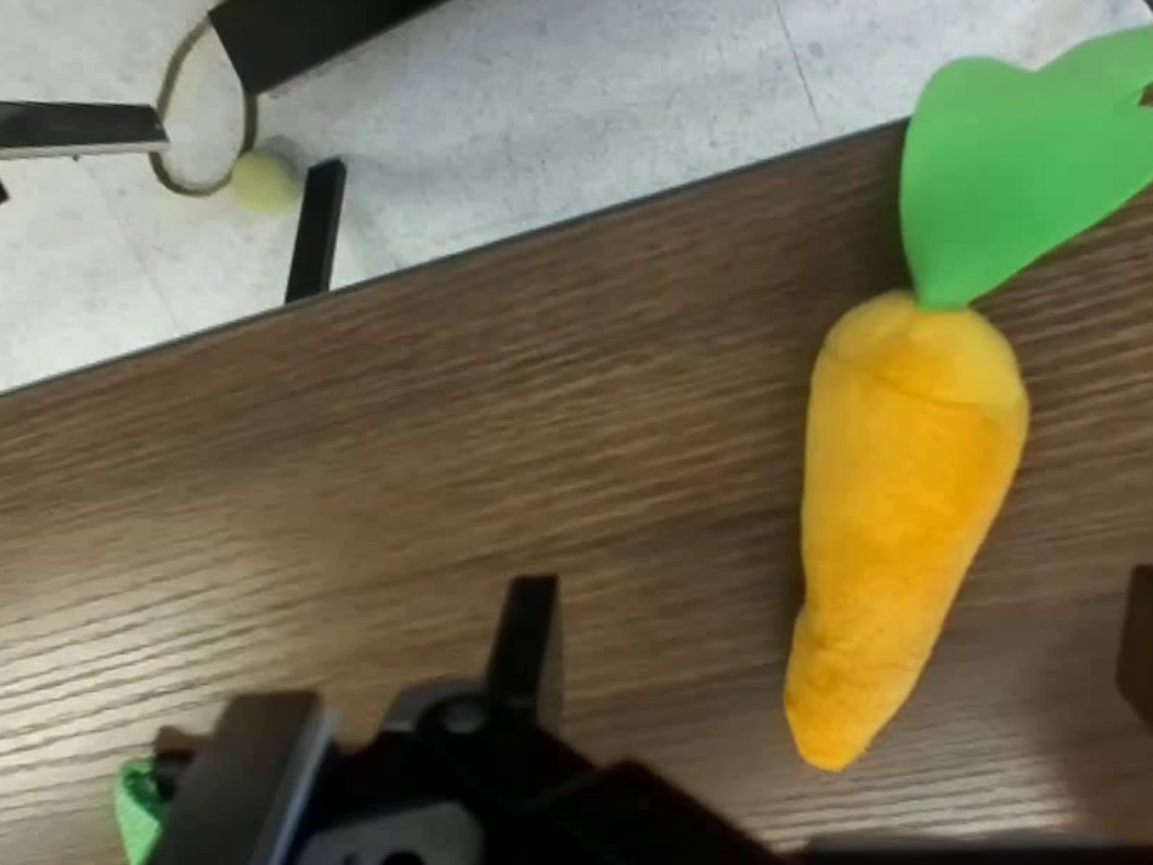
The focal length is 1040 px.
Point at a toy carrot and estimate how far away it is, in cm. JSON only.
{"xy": [1040, 147], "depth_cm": 19.0}
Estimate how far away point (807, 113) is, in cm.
94.1
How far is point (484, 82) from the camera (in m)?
0.945
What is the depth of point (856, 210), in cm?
20.5
